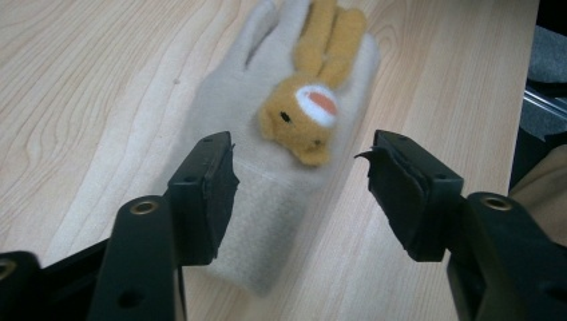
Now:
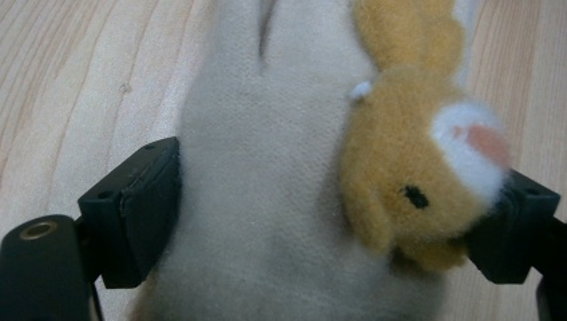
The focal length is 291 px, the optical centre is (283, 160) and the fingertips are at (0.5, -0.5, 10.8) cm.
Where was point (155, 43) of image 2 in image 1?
[196, 59]
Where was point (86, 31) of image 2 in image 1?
[157, 49]
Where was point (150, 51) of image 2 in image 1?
[192, 63]
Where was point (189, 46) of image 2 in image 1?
[214, 62]
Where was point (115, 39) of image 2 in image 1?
[173, 55]
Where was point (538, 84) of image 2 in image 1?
[415, 106]
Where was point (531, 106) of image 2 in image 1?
[409, 117]
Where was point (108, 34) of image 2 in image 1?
[170, 51]
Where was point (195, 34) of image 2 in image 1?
[218, 56]
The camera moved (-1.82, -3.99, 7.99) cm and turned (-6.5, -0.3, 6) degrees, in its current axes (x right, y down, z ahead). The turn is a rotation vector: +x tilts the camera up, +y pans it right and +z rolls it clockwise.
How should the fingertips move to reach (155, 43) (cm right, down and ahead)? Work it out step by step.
Match in image 1: (196, 59)
Lens distortion: small
With the camera's turn undone = (196, 59) rotated by (6.5, 0.3, -6) degrees = (181, 31)
Parallax in x = 181 - 155 = 26 px
Pixels from centre = 181 - 283 = -102 px
Depth = (focal length * move right - pixels from centre * move ahead) / parallax = (291 * (-1.82) - (-102) * 7.99) / 26 = (-529.62 - (-814.98)) / 26 = 285.36 / 26 = 11.0 cm
Right of the camera = (x - centre x) * depth / focal length = (155 - 283) * 11.0 / 291 = -4.8 cm
Down from the camera = (y - centre y) * depth / focal length = (43 - 160) * 11.0 / 291 = -4.4 cm
Offset = (right, down, depth) - fingertips = (-4.8, -4.4, 11.0) - (0.5, -0.5, 10.8) = (-5.3, -3.9, 0.2) cm
Between the fingers? no
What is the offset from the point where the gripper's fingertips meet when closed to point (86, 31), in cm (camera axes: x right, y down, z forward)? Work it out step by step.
Match in image 1: (157, 49)
Lens distortion: small
With the camera's turn undone = (157, 49) rotated by (6.5, 0.3, -6) degrees = (139, 24)
Parallax in x = 139 - 86 = 53 px
Pixels from centre = 139 - 283 = -144 px
Depth = (focal length * move right - pixels from centre * move ahead) / parallax = (291 * (-1.82) - (-144) * 7.99) / 53 = (-529.62 - (-1150.56)) / 53 = 620.94 / 53 = 11.7 cm
Right of the camera = (x - centre x) * depth / focal length = (86 - 283) * 11.7 / 291 = -7.9 cm
Down from the camera = (y - centre y) * depth / focal length = (31 - 160) * 11.7 / 291 = -5.2 cm
Offset = (right, down, depth) - fingertips = (-7.9, -5.2, 11.7) - (0.5, -0.5, 10.8) = (-8.4, -4.7, 0.9) cm
Between the fingers? no
